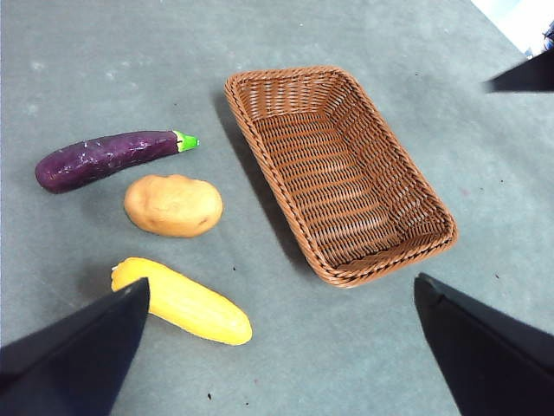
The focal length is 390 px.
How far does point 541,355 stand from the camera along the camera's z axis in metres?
0.08

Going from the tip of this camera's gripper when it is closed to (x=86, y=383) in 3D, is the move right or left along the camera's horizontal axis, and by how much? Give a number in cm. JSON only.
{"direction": "left", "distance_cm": 4.7}

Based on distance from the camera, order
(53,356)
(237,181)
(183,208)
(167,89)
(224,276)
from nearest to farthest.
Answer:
(53,356), (183,208), (224,276), (237,181), (167,89)

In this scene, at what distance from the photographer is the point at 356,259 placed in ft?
1.48

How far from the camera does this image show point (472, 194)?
59.0 cm

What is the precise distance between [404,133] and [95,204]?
456mm

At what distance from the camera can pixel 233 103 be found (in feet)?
1.51

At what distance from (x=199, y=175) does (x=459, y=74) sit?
582 mm

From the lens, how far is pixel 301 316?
407 millimetres

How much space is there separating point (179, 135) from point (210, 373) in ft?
0.86

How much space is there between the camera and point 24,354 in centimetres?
8.2

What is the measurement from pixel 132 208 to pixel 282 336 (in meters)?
0.19

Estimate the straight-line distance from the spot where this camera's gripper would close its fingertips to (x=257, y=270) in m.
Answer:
0.29

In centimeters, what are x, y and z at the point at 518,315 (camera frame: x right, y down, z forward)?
(29.4, 13.4, 49.4)

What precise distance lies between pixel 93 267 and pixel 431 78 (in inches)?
25.68

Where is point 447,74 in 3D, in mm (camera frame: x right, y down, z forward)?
(317, -260, 762)

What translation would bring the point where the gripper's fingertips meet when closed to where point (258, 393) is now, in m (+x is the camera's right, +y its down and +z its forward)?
(-0.023, 0.139, 0.223)

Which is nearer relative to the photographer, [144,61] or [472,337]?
[472,337]

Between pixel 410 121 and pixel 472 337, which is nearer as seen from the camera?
pixel 472 337

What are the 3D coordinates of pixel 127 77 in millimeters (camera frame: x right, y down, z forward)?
(-204, -172, 516)

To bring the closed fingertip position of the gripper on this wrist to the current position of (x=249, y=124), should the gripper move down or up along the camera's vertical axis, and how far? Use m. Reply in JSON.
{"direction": "up", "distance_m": 0.123}

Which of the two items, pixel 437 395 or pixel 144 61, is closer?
pixel 437 395

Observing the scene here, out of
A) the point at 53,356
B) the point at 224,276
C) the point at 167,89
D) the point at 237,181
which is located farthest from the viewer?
the point at 167,89

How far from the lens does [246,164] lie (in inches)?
19.63

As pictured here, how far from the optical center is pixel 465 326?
102mm

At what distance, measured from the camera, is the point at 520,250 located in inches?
21.88

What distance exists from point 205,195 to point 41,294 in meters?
0.17
